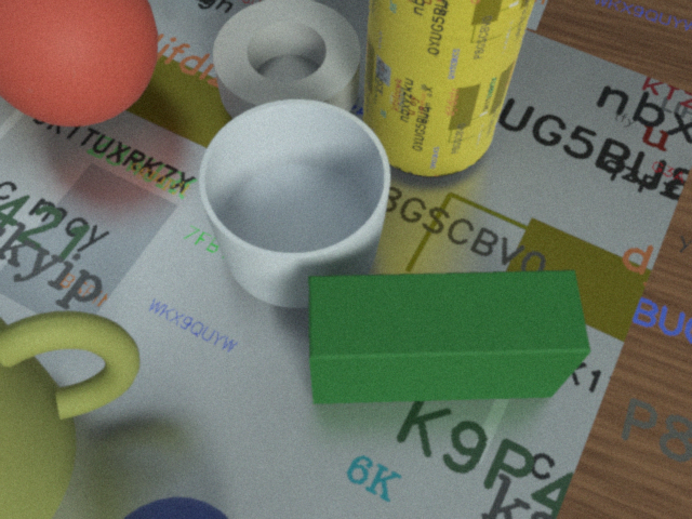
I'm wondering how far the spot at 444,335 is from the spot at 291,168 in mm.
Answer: 105 mm
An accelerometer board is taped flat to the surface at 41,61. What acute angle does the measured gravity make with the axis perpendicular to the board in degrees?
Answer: 60°
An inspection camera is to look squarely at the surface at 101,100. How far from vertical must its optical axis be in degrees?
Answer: 88°
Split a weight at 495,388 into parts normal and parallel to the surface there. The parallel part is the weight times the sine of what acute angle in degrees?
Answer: 90°
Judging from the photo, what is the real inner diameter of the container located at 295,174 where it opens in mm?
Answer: 59 mm
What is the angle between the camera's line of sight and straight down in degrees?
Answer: 28°
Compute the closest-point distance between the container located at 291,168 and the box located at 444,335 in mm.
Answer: 8 mm
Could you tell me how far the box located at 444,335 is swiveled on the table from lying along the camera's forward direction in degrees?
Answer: 87°
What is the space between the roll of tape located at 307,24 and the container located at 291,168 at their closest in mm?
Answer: 15 mm
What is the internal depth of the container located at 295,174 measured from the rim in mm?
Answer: 35 mm
